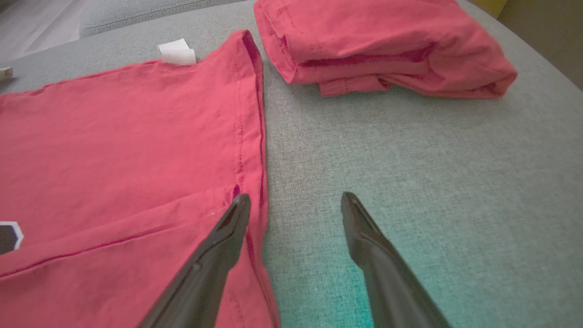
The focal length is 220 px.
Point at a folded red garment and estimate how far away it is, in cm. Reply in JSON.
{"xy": [387, 41], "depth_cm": 12.2}
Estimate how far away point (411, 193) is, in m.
0.124
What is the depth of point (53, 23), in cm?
133.9
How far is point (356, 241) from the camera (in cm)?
8.0
